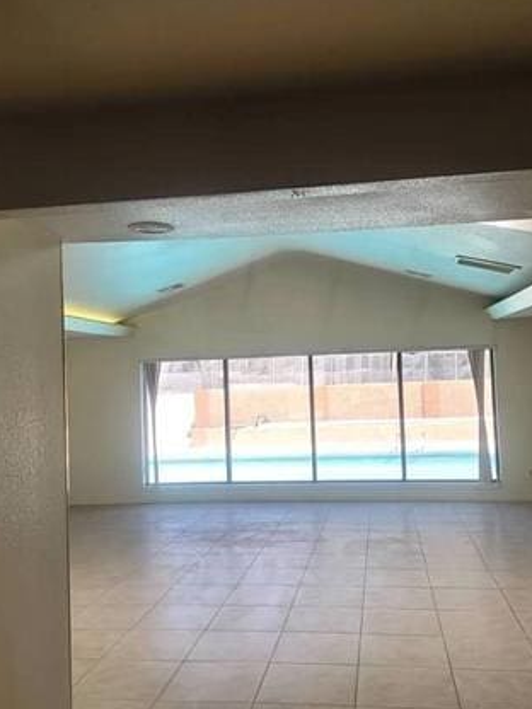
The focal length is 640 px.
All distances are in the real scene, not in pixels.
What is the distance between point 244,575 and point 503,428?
14.2ft

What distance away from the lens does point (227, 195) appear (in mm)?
1901

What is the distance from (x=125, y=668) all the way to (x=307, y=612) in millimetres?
1317

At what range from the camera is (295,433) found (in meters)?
9.14

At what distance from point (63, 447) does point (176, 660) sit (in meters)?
1.76

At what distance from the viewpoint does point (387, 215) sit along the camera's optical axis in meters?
2.20

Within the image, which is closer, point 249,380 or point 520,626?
point 520,626

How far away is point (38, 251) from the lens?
2582 millimetres

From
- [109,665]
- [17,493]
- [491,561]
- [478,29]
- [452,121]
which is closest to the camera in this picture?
[478,29]

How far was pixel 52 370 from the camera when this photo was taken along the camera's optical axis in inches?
105

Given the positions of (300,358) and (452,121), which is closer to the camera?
(452,121)

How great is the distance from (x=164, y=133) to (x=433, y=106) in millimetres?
792

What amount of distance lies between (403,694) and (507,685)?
1.80 feet

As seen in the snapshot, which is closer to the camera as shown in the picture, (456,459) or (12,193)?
(12,193)

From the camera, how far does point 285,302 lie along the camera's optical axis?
870 cm

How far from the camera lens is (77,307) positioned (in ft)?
24.8

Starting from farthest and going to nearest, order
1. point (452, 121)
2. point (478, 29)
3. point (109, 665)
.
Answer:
point (109, 665)
point (452, 121)
point (478, 29)

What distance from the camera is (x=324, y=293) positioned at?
8563mm

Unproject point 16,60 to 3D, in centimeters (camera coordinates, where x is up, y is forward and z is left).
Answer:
(73, 161, 62)

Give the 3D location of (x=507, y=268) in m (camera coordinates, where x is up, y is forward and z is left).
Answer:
(0.83, 6.09, -2.33)

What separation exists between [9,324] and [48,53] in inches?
42.4

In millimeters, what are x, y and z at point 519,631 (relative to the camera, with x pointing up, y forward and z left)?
(-1726, 3937, -1579)

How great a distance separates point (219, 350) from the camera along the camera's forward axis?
893cm
